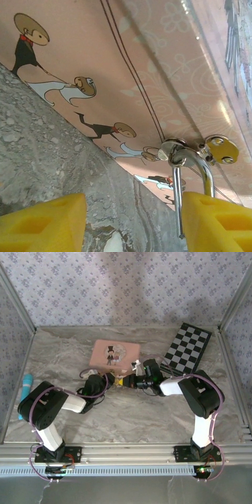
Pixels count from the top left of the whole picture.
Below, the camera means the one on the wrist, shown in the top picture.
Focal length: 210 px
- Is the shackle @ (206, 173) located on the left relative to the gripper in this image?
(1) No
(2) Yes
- 1
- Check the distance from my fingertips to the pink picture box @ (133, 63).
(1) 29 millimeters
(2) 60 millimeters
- 2
